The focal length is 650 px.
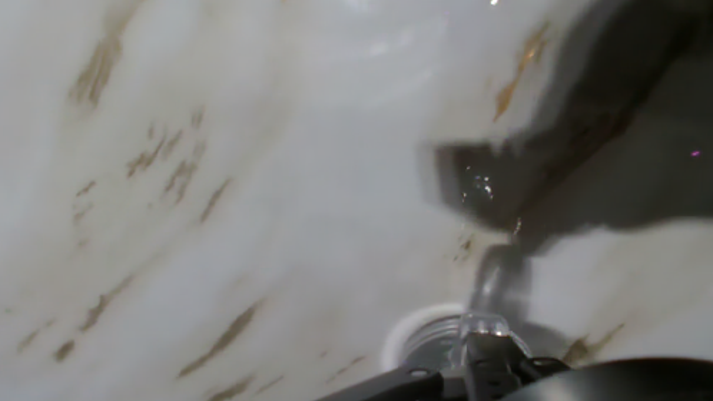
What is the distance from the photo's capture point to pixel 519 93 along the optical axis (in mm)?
273

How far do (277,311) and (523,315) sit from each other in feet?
0.413

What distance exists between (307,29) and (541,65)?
0.326ft

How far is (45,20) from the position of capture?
290 mm

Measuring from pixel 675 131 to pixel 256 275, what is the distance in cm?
20.7

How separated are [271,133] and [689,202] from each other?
0.189m

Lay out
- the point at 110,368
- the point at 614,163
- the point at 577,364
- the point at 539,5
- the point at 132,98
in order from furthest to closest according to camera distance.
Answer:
the point at 110,368, the point at 577,364, the point at 132,98, the point at 614,163, the point at 539,5

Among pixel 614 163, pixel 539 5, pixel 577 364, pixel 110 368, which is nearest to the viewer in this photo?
pixel 539 5

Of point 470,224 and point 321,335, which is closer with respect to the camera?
point 470,224

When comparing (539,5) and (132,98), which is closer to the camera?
(539,5)

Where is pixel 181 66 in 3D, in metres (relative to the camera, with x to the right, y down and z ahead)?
(-0.077, -0.059, 0.290)

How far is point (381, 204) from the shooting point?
0.304 meters

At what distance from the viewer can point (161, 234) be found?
0.329 metres

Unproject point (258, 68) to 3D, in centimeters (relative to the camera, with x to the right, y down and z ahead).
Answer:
(-4.3, -5.8, 28.5)

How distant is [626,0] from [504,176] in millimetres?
87

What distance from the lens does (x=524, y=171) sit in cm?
28.7

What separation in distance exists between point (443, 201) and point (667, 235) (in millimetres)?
103

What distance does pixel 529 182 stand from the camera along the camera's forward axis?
28.9cm

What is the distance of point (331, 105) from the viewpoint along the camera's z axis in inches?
11.31

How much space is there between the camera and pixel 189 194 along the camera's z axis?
31.7cm

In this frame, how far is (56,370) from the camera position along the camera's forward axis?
0.381m

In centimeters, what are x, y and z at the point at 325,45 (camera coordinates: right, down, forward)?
(-1.3, -6.6, 27.6)
